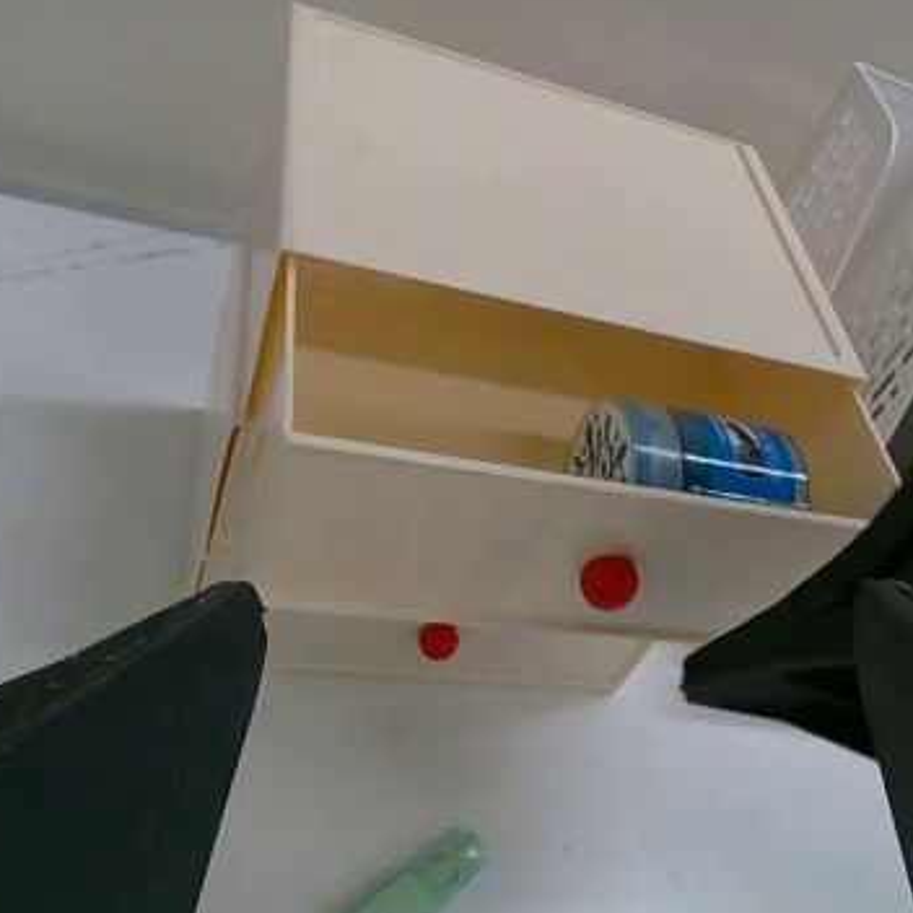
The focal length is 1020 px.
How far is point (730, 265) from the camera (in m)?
0.42
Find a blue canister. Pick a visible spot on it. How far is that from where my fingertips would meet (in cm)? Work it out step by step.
Where the fingertips would meet: pixel (551, 602), depth ≈ 14.9 cm
Blue canister: pixel (688, 455), depth ≈ 34.4 cm
Ahead = object depth - fingertip depth = 34.4 - 14.9 = 19.5 cm
Right of the fingertips ≈ 3.9 cm
Down from the fingertips ≈ -2.9 cm
Straight-line distance = √(ahead² + right² + down²) = √(19.5² + 3.9² + (-2.9)²) = 20.1 cm
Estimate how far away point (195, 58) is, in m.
0.61
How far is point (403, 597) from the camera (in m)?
0.32
